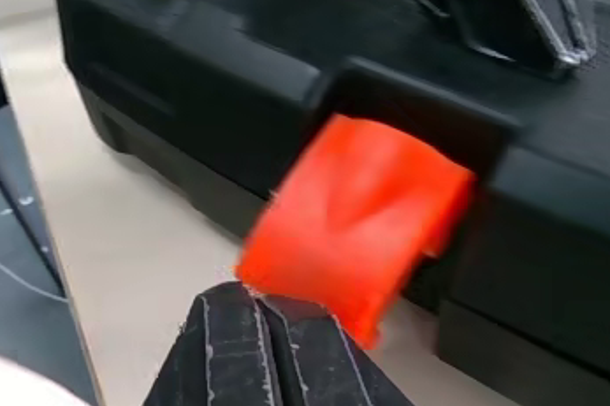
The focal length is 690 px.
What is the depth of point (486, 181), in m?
0.118
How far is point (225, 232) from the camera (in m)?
0.196
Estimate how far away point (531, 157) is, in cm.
11.4
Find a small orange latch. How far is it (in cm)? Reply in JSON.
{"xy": [373, 201], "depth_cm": 12.2}
